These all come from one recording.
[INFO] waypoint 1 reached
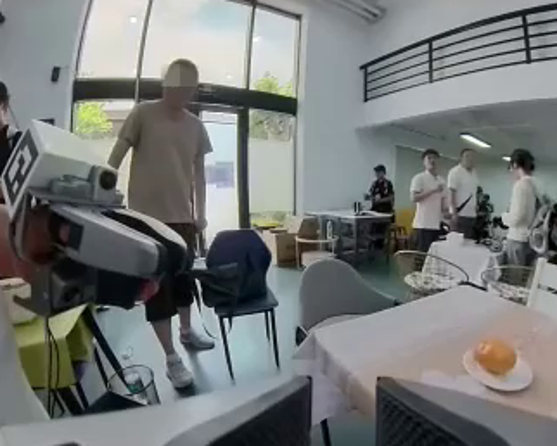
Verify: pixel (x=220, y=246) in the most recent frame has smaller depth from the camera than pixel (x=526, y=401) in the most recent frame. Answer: no
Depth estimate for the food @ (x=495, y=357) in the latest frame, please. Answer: 0.34 m
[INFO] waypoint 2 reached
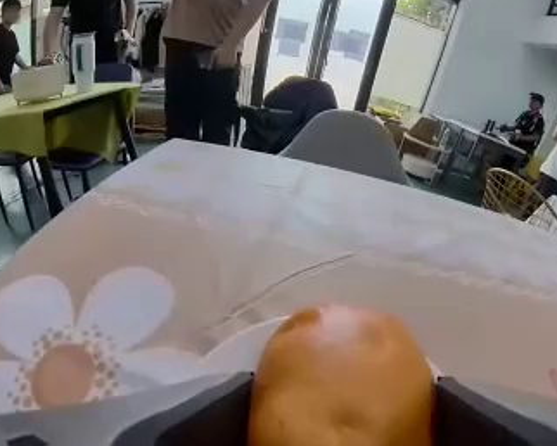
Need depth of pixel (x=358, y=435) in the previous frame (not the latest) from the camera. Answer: 0.99 m
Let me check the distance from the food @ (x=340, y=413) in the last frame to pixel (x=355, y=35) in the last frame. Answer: 4.31 m
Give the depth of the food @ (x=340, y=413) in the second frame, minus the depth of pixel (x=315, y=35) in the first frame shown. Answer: -4.24 m
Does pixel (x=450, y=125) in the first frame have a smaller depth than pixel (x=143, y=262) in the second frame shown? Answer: no
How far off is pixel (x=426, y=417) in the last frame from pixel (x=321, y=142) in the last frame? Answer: 0.77 m
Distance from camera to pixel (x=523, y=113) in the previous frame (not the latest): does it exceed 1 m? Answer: yes
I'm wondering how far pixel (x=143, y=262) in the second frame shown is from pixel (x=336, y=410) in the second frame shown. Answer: 0.18 m
